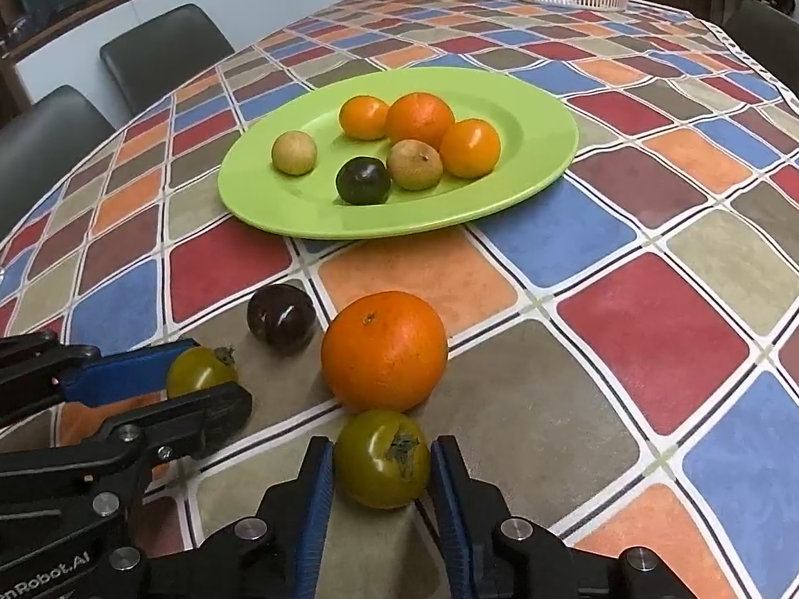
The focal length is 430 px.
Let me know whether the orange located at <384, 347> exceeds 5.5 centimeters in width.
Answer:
No
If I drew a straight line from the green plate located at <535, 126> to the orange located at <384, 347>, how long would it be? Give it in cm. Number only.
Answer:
18.3
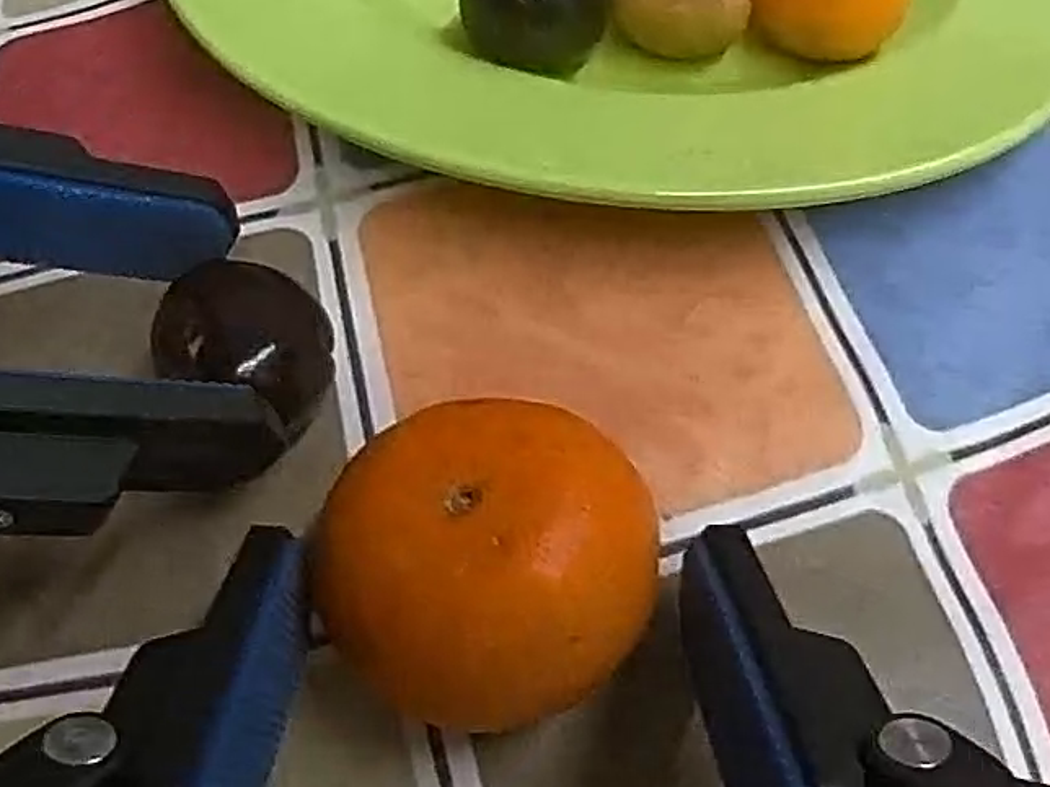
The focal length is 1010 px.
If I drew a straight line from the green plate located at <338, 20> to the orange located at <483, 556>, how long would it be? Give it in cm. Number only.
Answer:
11.6
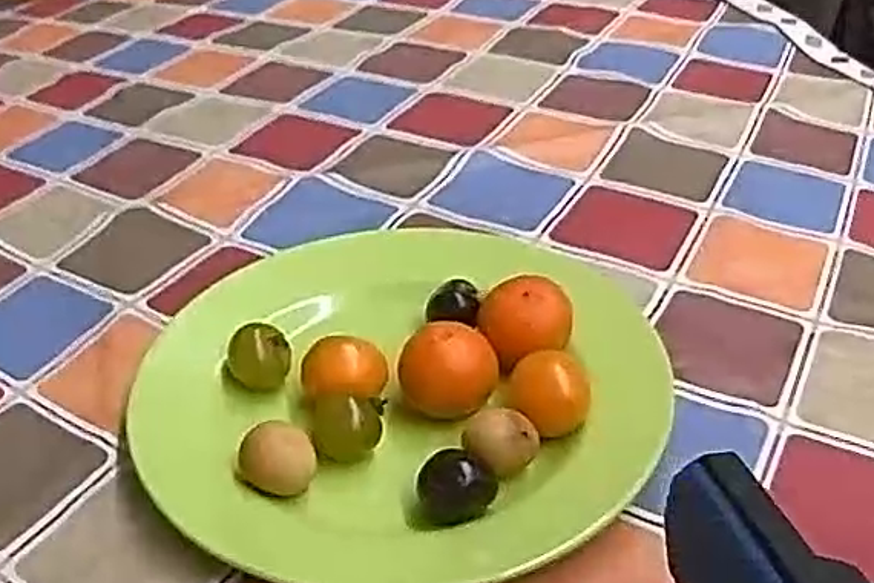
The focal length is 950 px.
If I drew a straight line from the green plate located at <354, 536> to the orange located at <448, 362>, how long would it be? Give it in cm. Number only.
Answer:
7.9
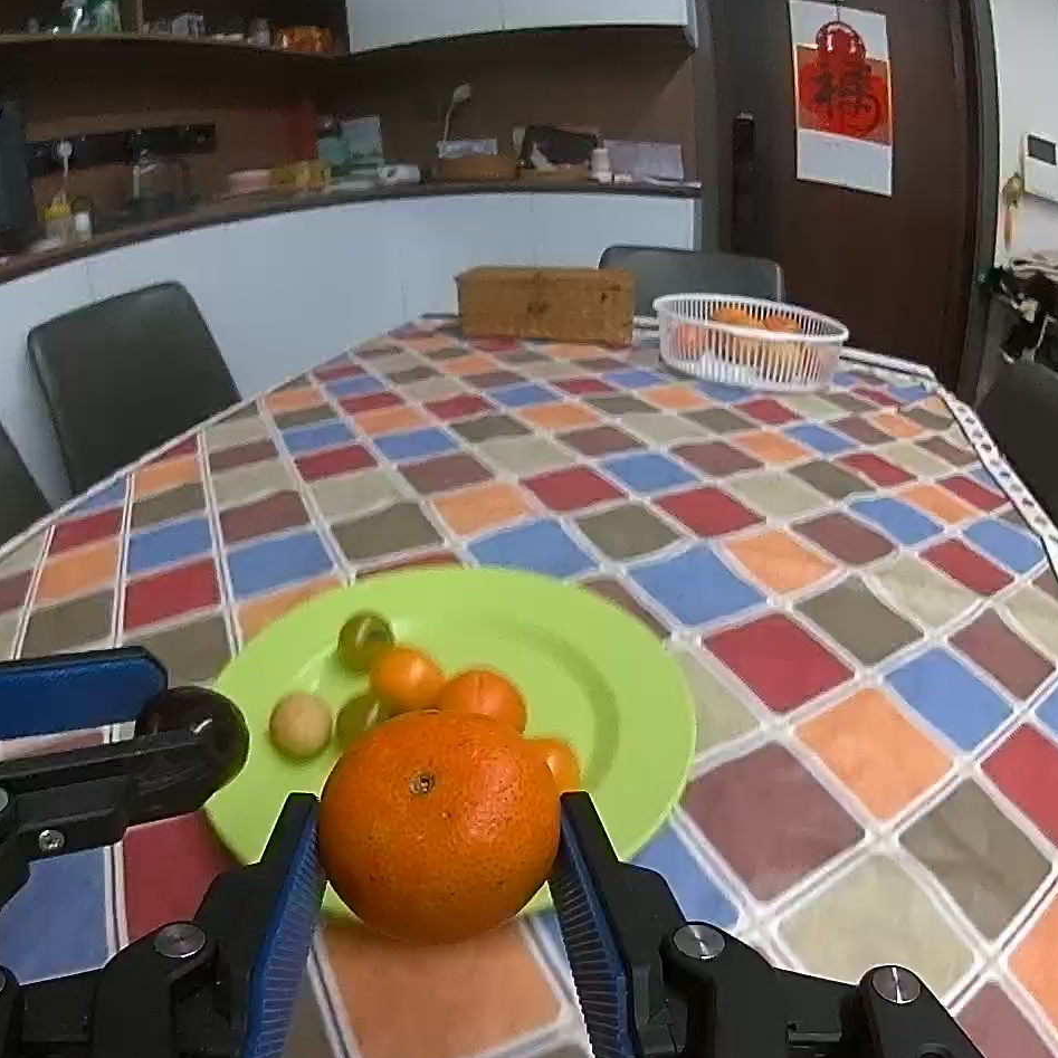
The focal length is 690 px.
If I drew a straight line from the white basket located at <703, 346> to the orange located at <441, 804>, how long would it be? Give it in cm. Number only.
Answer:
80.5
